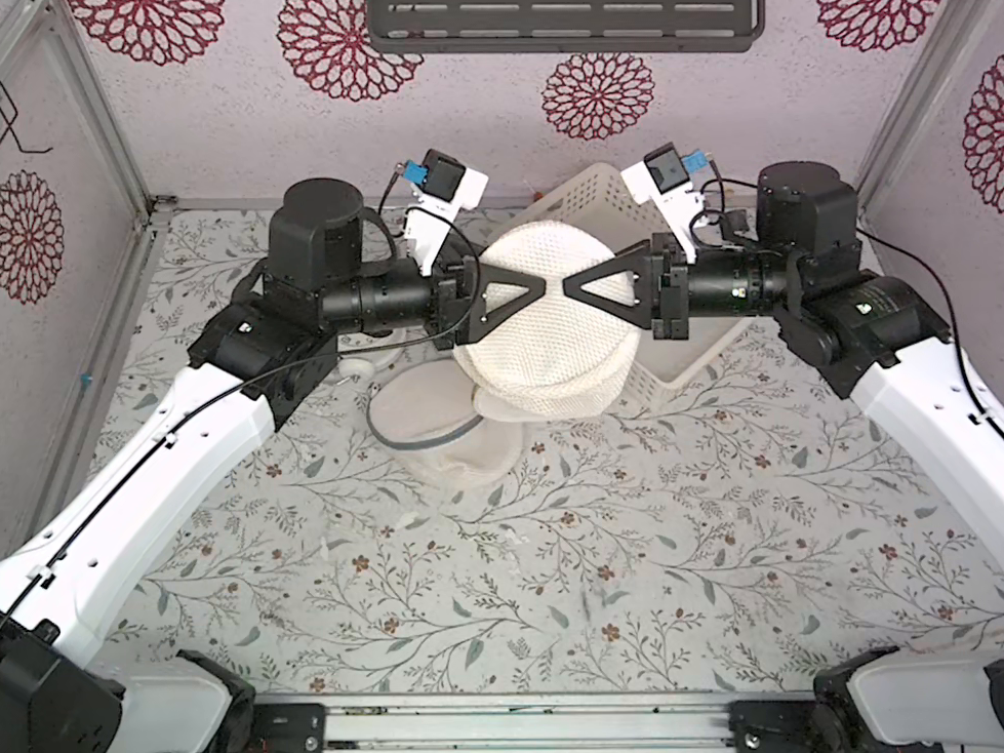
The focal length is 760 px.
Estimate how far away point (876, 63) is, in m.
1.108
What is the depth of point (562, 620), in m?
0.832
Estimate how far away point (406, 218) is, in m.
0.594
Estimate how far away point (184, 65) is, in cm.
108.9
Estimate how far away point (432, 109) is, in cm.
115.9
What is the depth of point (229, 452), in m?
0.495
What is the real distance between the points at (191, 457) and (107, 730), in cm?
16.5
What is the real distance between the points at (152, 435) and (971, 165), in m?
1.068
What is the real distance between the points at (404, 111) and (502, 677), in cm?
77.0
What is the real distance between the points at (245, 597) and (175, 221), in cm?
62.2
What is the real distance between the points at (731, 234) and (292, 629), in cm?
62.0
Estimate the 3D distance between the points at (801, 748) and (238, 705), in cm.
54.1
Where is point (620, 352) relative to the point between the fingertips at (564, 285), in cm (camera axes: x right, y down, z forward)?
4.8, 5.7, 0.0
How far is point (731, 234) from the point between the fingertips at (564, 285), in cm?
14.2
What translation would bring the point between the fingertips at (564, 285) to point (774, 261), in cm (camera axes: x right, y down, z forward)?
15.6, -2.0, -6.1
